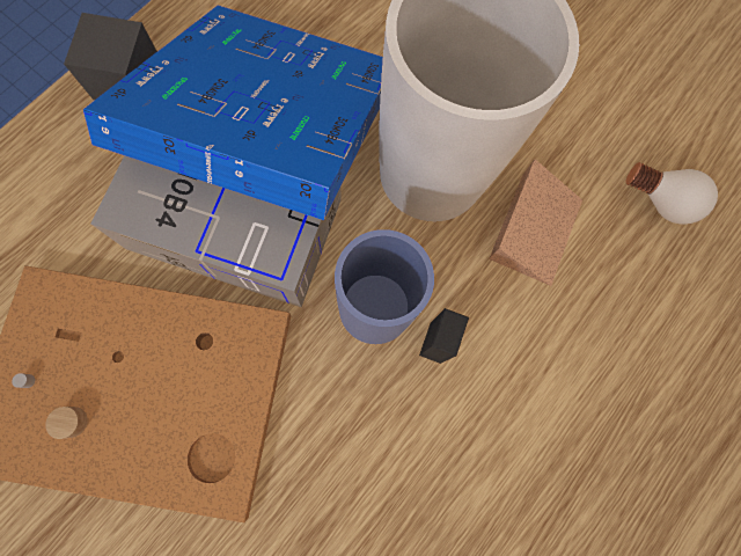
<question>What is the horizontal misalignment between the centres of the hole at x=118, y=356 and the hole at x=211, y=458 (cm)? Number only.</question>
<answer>8.4</answer>
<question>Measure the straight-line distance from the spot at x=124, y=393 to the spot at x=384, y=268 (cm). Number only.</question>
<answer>17.5</answer>
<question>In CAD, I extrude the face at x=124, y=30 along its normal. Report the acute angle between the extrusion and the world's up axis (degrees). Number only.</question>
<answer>0</answer>
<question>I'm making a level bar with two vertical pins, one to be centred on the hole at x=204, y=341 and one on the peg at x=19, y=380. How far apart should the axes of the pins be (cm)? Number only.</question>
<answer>10.5</answer>
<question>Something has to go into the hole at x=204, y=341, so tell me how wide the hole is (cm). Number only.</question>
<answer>1.1</answer>
